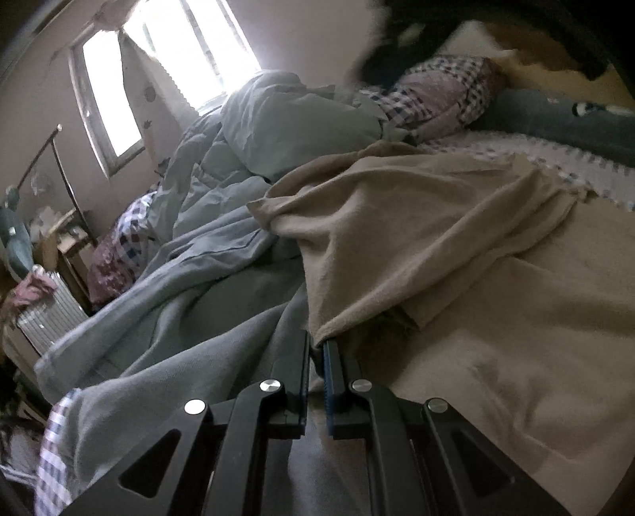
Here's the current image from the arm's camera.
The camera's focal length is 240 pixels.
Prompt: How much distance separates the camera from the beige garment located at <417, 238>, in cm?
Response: 16.5 cm from the camera.

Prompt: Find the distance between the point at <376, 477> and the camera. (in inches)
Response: It's roughly 1.8 in from the lens.

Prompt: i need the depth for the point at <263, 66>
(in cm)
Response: About 83.9 cm.

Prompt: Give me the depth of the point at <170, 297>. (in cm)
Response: Estimated at 17.4 cm.

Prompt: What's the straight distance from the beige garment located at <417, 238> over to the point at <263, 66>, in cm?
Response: Looks like 122.5 cm.

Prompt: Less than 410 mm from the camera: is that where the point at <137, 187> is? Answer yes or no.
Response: no

